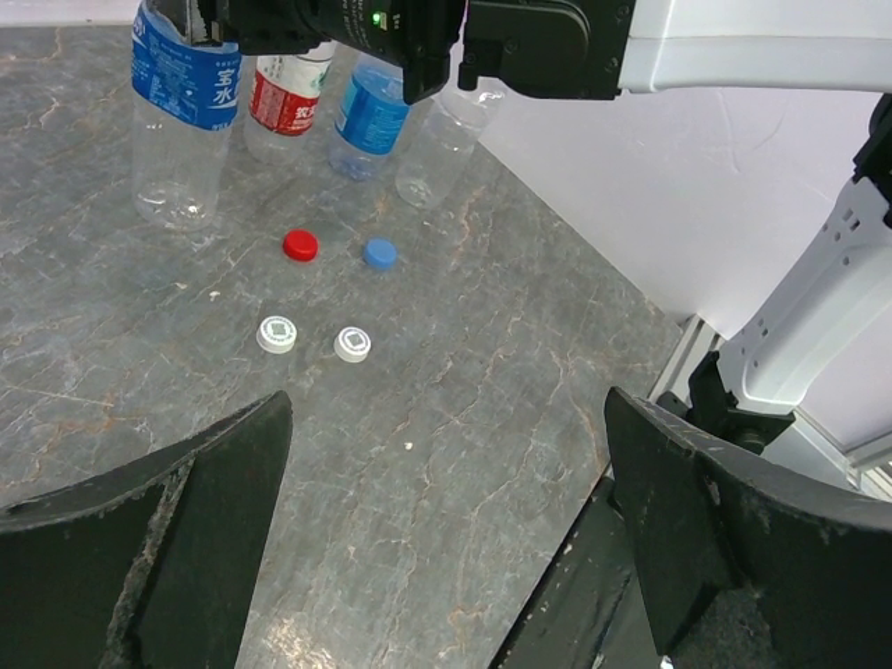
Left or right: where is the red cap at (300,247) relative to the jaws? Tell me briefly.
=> That's left.
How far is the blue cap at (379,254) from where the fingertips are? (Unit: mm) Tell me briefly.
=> Estimated at 425 millimetres.
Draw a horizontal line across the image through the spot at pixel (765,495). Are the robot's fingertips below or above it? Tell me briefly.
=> The robot's fingertips appear above the spot at pixel (765,495) in the image.
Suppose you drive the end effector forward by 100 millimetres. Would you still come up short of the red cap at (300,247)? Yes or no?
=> yes
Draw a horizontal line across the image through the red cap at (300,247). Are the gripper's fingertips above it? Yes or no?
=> No.
